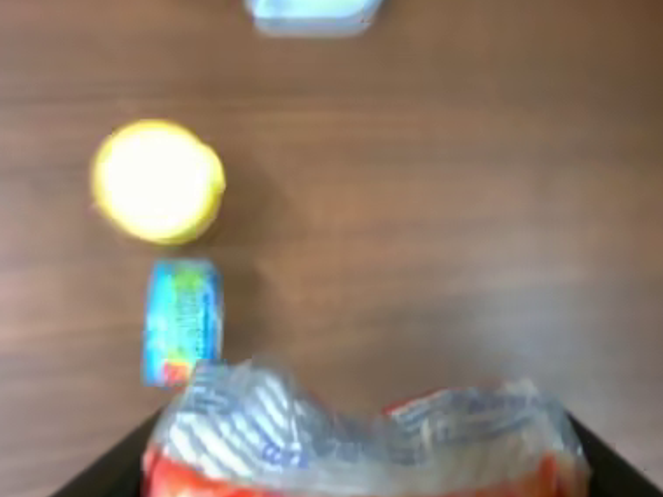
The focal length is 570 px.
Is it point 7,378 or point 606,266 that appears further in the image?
point 606,266

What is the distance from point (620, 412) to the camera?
0.464m

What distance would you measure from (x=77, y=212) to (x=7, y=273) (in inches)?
2.11

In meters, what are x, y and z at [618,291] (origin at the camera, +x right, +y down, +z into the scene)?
(0.246, 0.037, 0.473)

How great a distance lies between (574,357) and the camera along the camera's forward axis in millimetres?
456

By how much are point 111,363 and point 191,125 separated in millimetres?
163

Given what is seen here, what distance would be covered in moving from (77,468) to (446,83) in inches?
14.60

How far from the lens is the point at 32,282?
14.04 inches

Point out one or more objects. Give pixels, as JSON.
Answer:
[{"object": "red packet", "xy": [382, 434]}]

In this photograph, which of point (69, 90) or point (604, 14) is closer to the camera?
point (69, 90)

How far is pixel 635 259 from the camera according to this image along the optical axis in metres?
0.480

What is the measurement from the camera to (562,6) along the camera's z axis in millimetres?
479

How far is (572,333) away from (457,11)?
0.280 m

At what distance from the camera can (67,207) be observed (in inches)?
14.36

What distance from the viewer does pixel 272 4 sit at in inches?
15.26

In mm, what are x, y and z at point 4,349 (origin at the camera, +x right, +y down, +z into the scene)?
(-194, 60, 350)

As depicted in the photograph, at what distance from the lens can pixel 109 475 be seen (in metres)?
0.070

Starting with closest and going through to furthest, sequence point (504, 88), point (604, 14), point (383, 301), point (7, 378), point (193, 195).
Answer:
point (193, 195)
point (7, 378)
point (383, 301)
point (504, 88)
point (604, 14)
